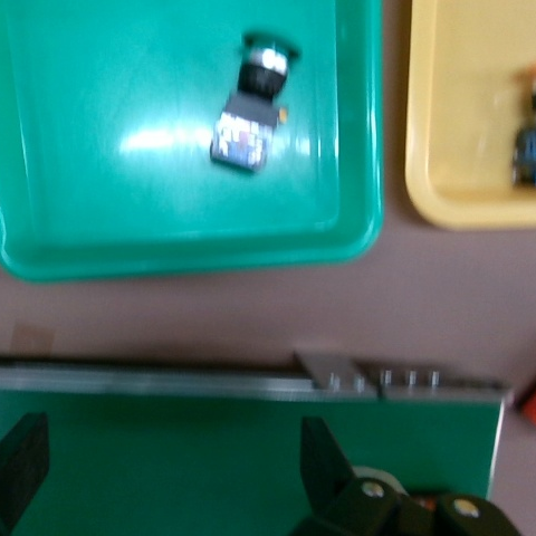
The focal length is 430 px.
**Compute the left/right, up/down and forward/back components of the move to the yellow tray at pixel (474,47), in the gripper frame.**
It's 18.6 cm to the right, 19.0 cm up and 13.6 cm forward.

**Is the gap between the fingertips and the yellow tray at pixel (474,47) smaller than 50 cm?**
yes

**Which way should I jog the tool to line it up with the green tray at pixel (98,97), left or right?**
Left, no doubt.

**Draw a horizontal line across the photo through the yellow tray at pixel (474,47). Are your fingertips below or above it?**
In the photo, the fingertips are below the yellow tray at pixel (474,47).

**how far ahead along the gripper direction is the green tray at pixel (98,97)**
The green tray at pixel (98,97): 14.0 cm.

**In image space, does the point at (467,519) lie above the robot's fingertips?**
No.

